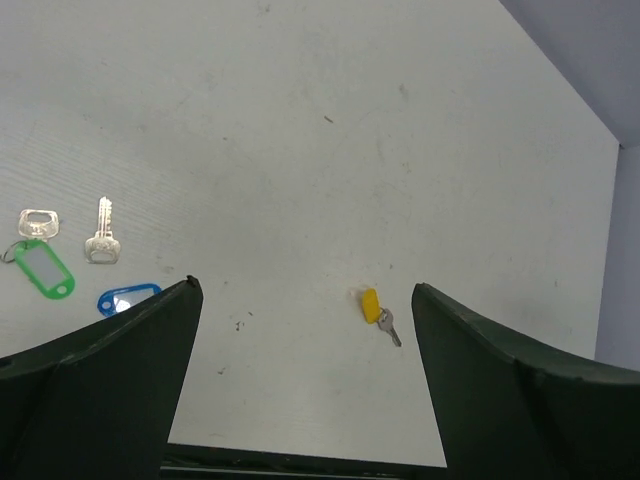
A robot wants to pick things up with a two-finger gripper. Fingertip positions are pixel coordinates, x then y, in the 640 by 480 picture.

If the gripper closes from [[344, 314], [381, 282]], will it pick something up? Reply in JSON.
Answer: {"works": true}

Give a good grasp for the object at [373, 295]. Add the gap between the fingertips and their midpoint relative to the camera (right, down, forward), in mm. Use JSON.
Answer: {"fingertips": [[354, 316], [378, 292]], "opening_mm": 43, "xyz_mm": [55, 68, 445]}

